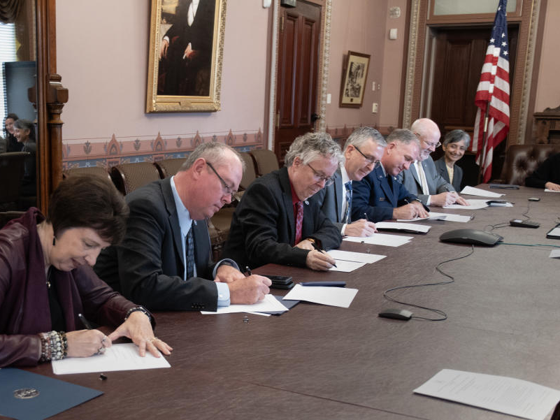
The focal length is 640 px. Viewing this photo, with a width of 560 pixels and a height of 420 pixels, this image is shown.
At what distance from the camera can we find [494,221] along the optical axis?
4.39 metres

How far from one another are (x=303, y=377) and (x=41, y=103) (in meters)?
2.75

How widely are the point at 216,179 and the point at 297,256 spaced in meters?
0.62

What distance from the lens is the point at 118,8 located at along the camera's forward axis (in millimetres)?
4959

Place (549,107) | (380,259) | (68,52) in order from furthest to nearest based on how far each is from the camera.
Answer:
(549,107) > (68,52) > (380,259)

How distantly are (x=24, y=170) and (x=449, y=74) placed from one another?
7.29 m

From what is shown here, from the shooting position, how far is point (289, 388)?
157cm

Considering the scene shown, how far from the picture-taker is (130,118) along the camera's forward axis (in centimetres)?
524

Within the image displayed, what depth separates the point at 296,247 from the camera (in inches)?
116

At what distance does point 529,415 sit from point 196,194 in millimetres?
1433

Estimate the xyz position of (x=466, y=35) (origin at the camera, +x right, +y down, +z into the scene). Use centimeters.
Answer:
(273, -255, 932)

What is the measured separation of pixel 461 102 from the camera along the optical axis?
31.0ft

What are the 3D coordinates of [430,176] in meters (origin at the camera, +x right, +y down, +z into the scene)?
(1.36, -0.30, 5.77)

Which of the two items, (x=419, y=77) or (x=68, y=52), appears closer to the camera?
(x=68, y=52)

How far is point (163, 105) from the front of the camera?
553 centimetres

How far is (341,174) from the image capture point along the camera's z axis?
398 centimetres

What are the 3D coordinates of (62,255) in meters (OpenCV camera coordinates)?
(-0.63, 0.13, 1.84)

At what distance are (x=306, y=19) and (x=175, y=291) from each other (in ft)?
19.8

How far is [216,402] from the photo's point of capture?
1.47 m

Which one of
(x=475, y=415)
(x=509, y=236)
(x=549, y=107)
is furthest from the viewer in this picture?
(x=549, y=107)

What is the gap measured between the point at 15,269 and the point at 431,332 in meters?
1.26

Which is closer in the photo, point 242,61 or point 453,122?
point 242,61

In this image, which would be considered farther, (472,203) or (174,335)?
(472,203)
